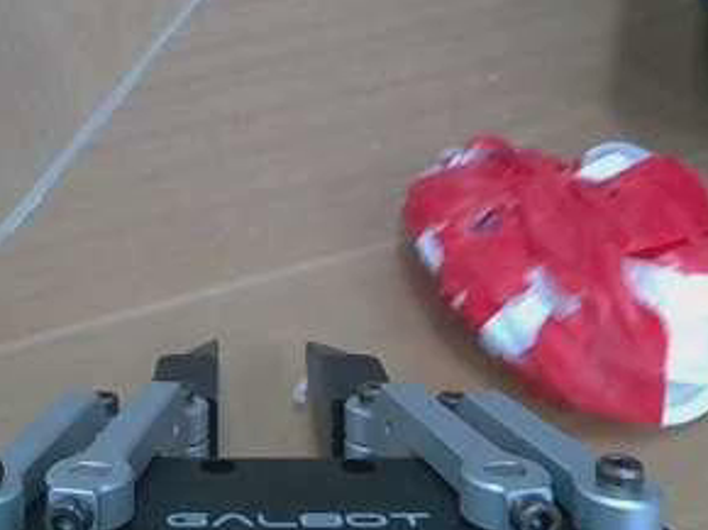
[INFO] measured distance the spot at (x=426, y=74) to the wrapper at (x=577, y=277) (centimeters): 12.1
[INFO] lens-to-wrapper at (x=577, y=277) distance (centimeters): 23.6
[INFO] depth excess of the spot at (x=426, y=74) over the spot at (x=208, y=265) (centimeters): 7.3
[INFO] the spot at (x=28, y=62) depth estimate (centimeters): 30.4
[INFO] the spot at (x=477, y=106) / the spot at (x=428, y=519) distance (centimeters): 21.2
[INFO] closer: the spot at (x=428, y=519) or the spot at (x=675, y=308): spot at (x=428, y=519)
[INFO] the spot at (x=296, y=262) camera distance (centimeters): 26.5
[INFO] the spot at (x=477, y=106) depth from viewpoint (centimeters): 32.5
